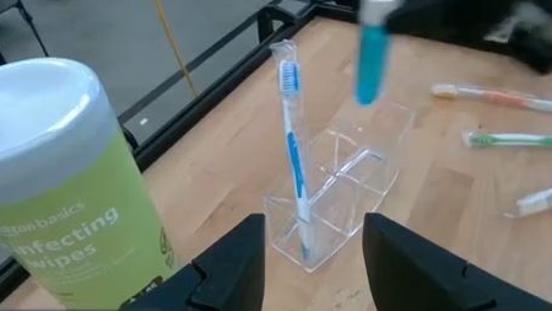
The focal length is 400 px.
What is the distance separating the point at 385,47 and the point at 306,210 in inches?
6.83

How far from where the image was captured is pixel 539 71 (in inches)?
10.18

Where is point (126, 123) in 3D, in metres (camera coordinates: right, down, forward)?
(-0.716, -0.153, 1.906)

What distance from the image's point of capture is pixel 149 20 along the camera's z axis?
268.4 centimetres

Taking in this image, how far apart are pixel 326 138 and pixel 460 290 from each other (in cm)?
44.6

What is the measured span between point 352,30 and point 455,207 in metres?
0.396

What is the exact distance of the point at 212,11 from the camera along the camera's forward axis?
2.711 m

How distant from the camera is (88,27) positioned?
266.4cm

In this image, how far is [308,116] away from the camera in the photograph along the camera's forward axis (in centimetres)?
53.9

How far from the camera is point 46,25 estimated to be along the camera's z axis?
2.732 m

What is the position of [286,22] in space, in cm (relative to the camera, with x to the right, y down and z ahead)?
(1.8, -23.2, 69.6)

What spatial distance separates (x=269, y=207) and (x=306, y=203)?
6.8cm

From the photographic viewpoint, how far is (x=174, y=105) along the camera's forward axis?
199.4 cm

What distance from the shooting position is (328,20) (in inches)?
28.71

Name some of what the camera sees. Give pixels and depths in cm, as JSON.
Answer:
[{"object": "small blue white-capped tube", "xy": [371, 54], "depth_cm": 27.0}, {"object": "cup", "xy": [336, 193], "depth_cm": 43.9}, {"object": "blue toothbrush", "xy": [293, 135], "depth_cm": 35.2}]

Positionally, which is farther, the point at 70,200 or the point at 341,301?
the point at 341,301

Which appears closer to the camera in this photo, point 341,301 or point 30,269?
point 30,269
